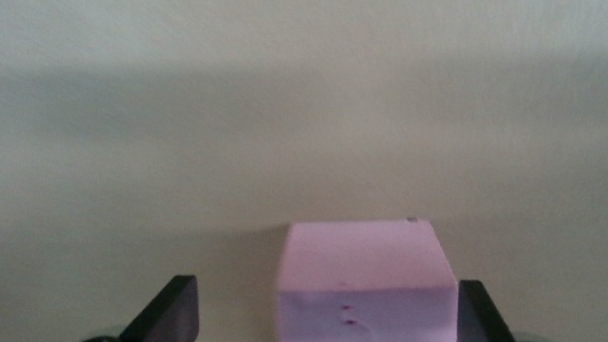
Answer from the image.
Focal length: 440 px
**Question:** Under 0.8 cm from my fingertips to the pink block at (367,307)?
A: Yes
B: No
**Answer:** B

